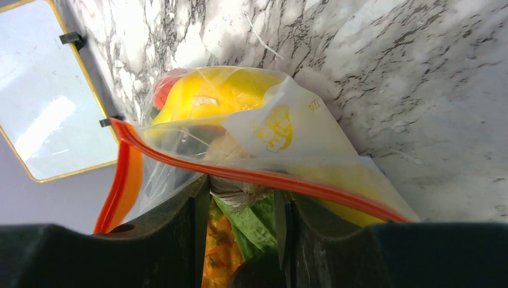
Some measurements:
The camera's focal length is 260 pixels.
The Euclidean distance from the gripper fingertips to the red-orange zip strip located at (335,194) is 5.5 centimetres.
